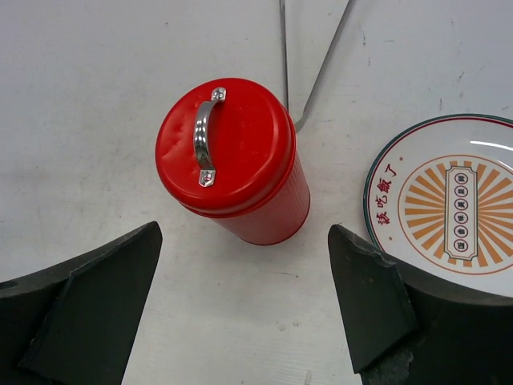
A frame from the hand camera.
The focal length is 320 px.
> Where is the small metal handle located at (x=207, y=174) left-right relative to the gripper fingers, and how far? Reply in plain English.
Lining my fingers up with the small metal handle takes a sideways move of 2.8 cm left.
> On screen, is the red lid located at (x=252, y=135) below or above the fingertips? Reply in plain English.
In the image, the red lid located at (x=252, y=135) is above the fingertips.
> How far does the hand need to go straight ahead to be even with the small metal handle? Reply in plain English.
Projected onto the approach axis, the distance from the fingertips to the small metal handle comes to 6.8 cm.
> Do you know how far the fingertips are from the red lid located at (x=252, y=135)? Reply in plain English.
From the end effector fingertips to the red lid it is 9.2 cm.
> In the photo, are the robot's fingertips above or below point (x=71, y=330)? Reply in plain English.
In the photo, the robot's fingertips are above point (x=71, y=330).
